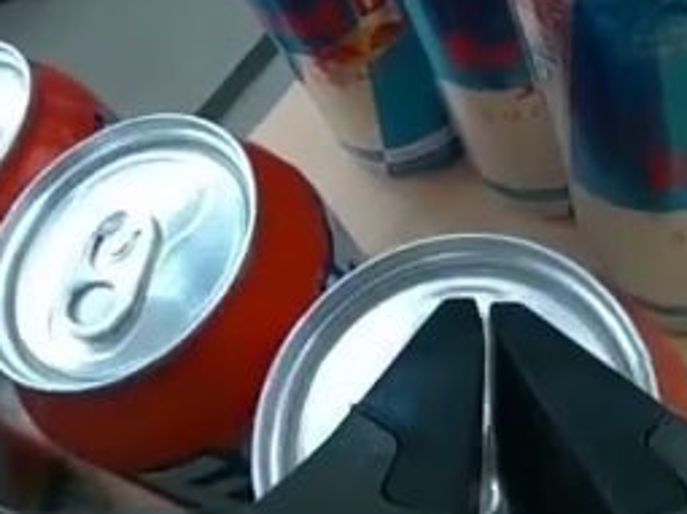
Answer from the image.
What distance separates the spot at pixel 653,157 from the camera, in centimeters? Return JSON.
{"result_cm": 16.4}
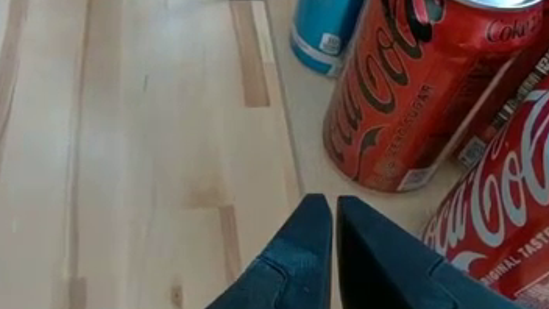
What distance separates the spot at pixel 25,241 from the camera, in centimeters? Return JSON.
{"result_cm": 37.1}
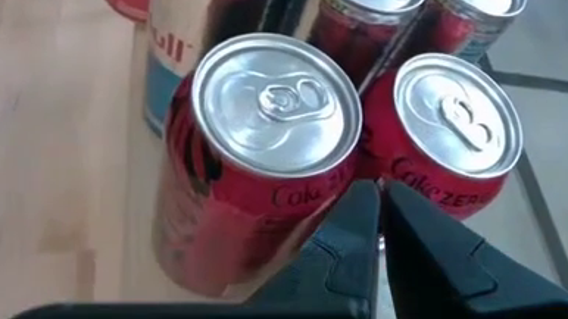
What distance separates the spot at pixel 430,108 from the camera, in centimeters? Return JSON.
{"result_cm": 16.5}
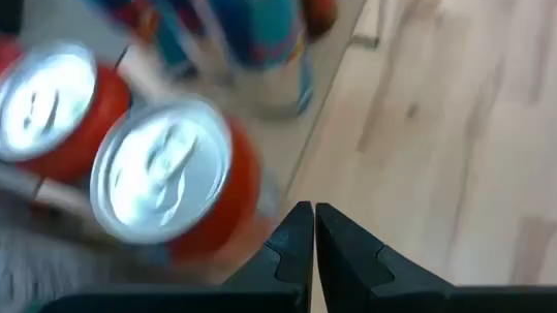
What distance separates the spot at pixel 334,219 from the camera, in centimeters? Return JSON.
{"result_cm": 8.8}
